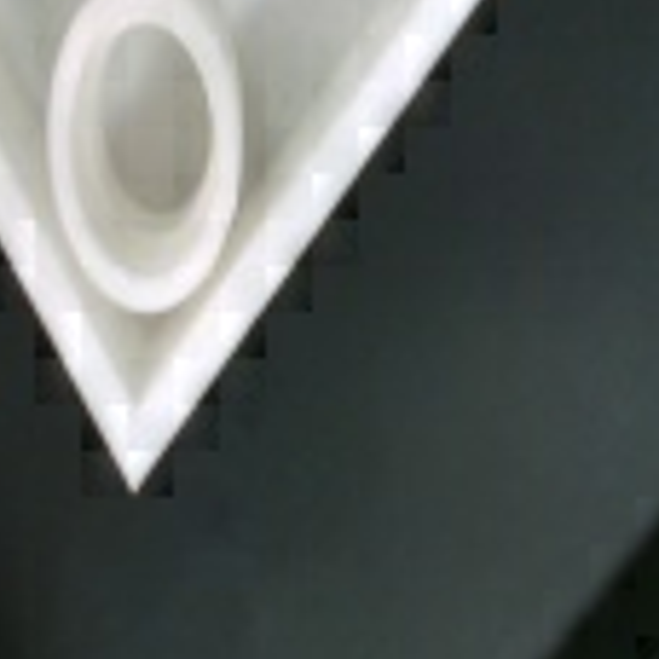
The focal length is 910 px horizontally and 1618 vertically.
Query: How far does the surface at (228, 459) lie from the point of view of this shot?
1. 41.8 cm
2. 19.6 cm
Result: 2
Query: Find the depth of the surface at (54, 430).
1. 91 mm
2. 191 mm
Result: 2
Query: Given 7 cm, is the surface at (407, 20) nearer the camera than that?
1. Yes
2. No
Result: 2
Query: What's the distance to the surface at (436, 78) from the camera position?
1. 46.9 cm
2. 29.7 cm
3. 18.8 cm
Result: 3
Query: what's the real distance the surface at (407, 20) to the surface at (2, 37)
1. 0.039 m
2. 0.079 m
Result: 2
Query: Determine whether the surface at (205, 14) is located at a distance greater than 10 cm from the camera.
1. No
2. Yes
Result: 2
